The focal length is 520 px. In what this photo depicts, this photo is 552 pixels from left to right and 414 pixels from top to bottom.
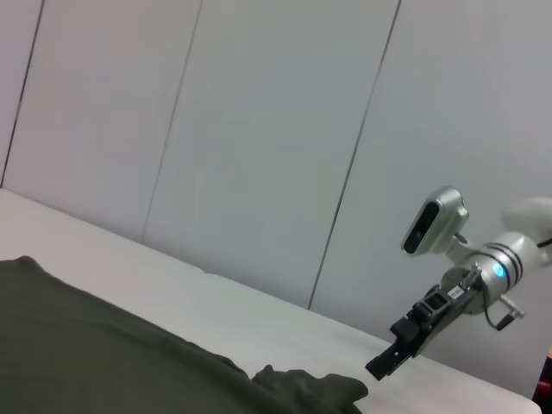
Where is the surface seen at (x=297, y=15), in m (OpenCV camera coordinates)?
(0.051, -0.356, 0.961)

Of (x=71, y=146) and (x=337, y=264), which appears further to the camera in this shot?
(x=71, y=146)

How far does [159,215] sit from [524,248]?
0.676 m

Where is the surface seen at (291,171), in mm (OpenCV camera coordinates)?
(40, -72, 964)

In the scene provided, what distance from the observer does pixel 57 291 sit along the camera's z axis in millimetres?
674

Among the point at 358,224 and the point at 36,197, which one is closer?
the point at 358,224

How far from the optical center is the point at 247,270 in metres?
0.994

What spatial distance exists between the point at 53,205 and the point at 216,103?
1.424 ft

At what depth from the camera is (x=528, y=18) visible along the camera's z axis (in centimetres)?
83.4

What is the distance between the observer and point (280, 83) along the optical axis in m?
0.972

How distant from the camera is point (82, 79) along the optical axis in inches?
44.06

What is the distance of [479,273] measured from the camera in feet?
1.965

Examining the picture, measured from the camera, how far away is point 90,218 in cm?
111.9

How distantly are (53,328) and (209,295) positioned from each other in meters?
0.309

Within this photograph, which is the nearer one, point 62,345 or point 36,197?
point 62,345

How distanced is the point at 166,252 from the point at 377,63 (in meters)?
0.537

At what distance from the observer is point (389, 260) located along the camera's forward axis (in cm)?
90.3

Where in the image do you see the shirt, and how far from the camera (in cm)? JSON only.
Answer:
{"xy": [103, 354], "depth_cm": 53.9}
